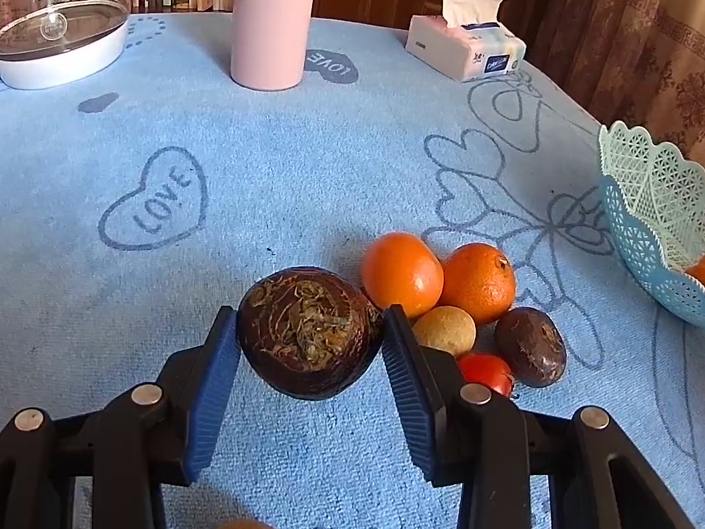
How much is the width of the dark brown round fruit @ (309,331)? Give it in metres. Roughly 0.04 meters.
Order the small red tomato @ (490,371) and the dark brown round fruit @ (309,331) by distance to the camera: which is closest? The dark brown round fruit.
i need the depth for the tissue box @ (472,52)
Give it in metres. Roughly 0.39 meters.
